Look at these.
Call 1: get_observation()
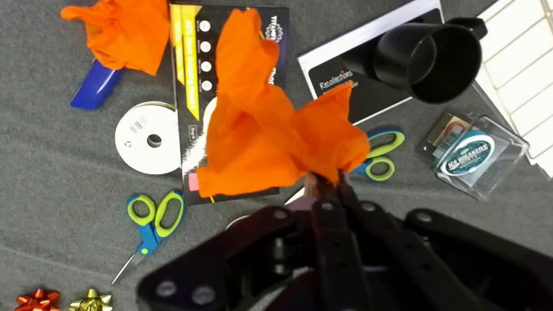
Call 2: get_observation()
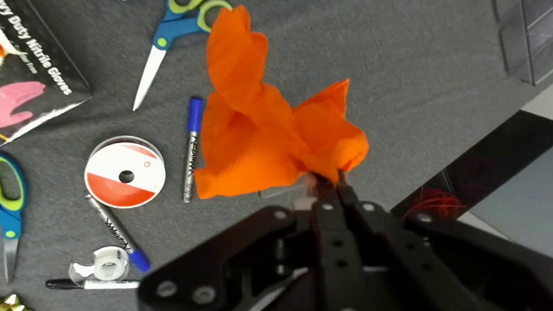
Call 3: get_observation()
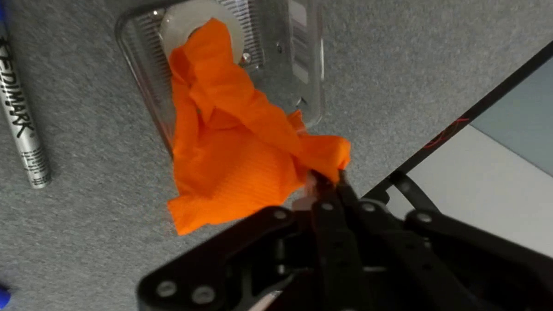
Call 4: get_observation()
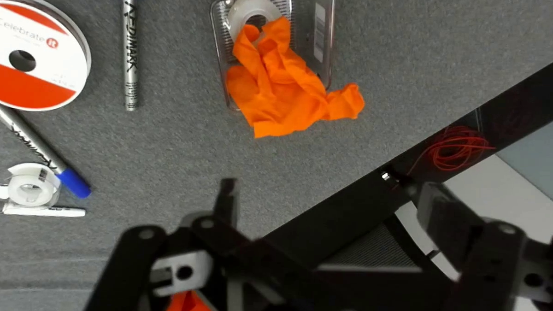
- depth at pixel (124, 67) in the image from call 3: 23 cm
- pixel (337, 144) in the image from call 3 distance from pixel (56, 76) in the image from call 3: 18 cm
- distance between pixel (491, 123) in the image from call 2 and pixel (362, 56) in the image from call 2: 35 cm
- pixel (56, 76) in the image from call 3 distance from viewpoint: 21 cm
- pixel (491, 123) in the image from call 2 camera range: 68 cm
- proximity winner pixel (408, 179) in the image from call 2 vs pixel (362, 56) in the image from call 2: pixel (362, 56) in the image from call 2
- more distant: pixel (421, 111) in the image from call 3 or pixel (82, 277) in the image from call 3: pixel (421, 111) in the image from call 3
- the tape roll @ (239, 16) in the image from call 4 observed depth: 32 cm
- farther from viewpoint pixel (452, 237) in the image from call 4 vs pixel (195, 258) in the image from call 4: pixel (452, 237) in the image from call 4
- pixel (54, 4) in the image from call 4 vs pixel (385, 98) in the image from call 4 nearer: pixel (54, 4) in the image from call 4
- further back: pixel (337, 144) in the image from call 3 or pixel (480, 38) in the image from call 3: pixel (480, 38) in the image from call 3
